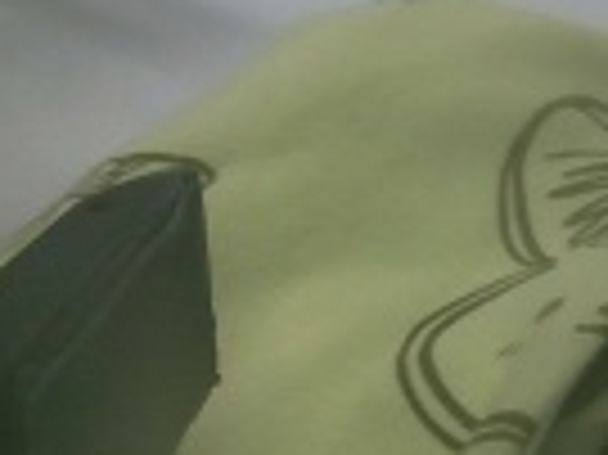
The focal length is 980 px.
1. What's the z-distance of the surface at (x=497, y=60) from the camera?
The distance from the camera to the surface at (x=497, y=60) is 6.9 in.
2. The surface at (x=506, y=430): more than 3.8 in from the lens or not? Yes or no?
yes
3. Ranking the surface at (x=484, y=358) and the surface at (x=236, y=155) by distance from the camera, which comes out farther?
Of the surface at (x=484, y=358) and the surface at (x=236, y=155), the camera is farther from the surface at (x=236, y=155).
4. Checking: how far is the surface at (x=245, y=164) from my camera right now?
The camera sees the surface at (x=245, y=164) at a depth of 6.8 in.
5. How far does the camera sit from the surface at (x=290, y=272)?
In this image, the depth of the surface at (x=290, y=272) is roughly 6.3 in.
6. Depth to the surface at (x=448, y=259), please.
Relative to the camera, the surface at (x=448, y=259) sits at a depth of 6.2 in.
